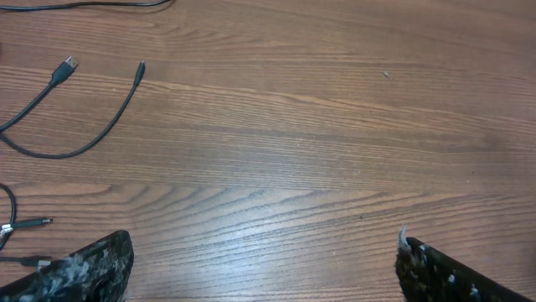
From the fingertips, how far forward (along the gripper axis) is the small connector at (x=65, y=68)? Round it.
0.30m

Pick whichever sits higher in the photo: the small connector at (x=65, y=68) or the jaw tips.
The small connector at (x=65, y=68)

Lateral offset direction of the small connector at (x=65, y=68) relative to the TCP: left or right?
Left

